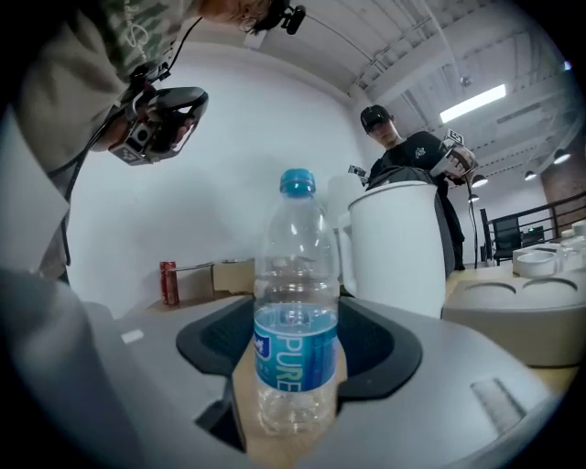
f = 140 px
[INFO] estimated depth of the spot at (263,190): 0.62 m
[INFO] distance from camera to the spot at (392,129): 0.55 m
[INFO] nearer item, the spot at (255,205) vs the spot at (286,126): The spot at (255,205)
[INFO] depth offset the spot at (270,117) relative to the spot at (203,227): 0.24 m
[INFO] the spot at (254,223) distance from viewpoint: 0.57 m
[INFO] Distance (the spot at (255,205), the spot at (270,117)): 0.62 m
[INFO] measured distance the spot at (392,129) to the spot at (263,190): 0.76 m
